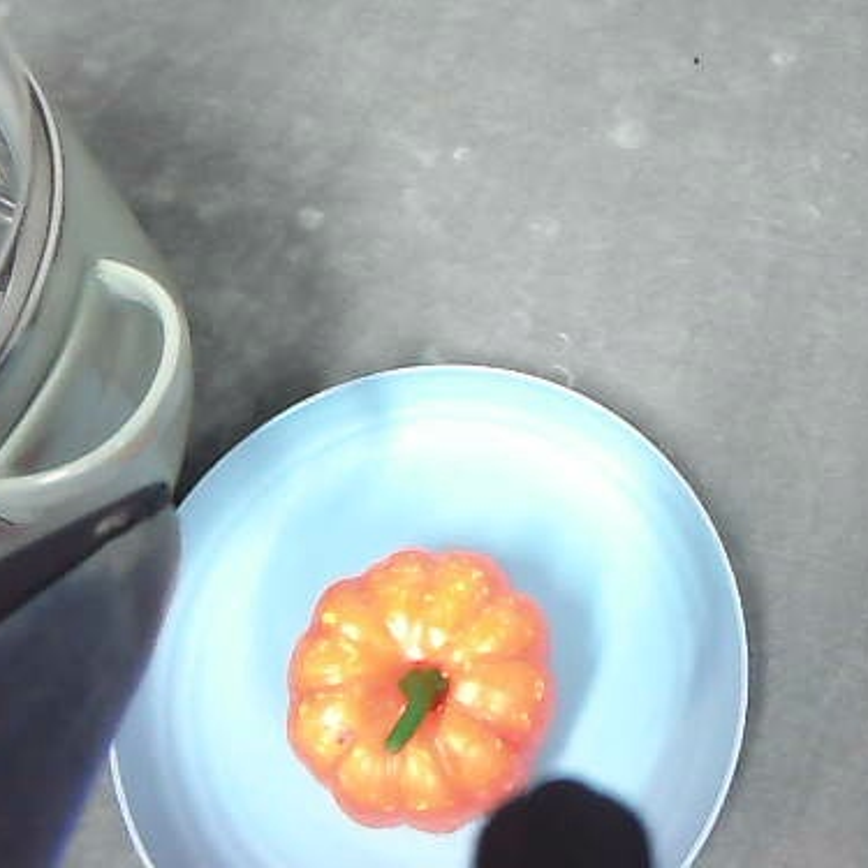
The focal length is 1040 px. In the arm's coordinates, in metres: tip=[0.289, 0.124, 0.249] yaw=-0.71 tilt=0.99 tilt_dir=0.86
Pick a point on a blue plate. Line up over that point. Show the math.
Blue plate: at (505, 464)
Where the gripper would land: (531, 832)
Gap right in the picture ~ -0.012 m
Gap up in the picture ~ 0.120 m
Picture right, in the arm's axes = (cos(yaw), sin(yaw)) = (cos(-0.71), sin(-0.71)) = (0.758, -0.652)
Picture up, in the arm's axes = (-sin(yaw), cos(yaw)) = (0.652, 0.758)
Move = gap right * picture right + gap up * picture up = -0.012 * (0.758, -0.652) + 0.120 * (0.652, 0.758) = (0.069, 0.099) m
Target = tip + move = (0.289, 0.124) + (0.069, 0.099) = (0.358, 0.223) m
Distance to move = sqrt(0.069**2 + 0.099**2) = 0.121 m
Lined up before the move (within 0.02 m)? 0.121 >= 0.02, so no
